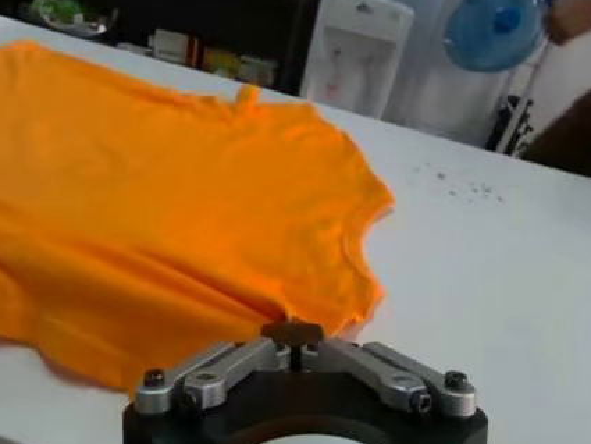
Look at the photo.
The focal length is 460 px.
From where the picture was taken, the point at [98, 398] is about 23 cm away.
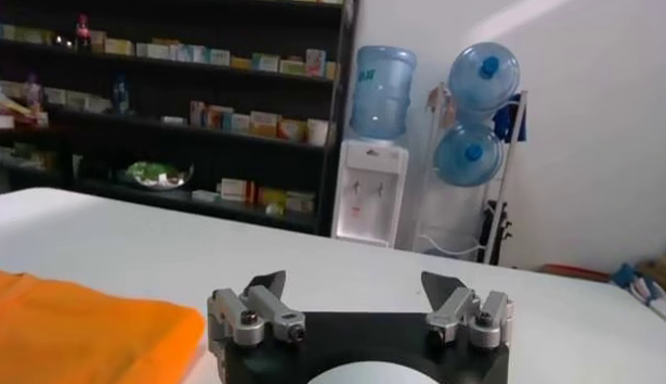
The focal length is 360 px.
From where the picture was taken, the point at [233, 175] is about 205 cm away.
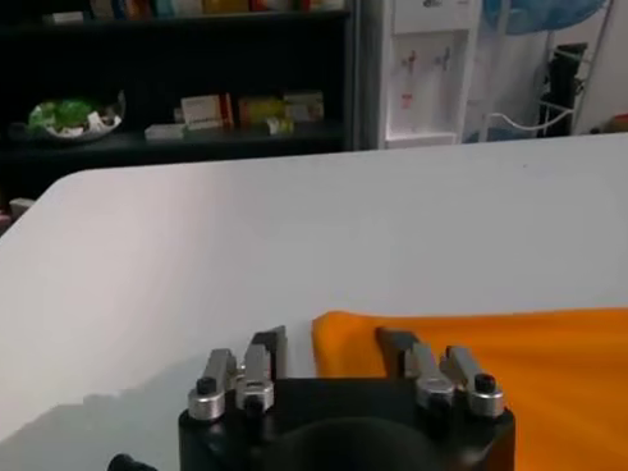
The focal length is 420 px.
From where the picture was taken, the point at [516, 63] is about 166 cm away.
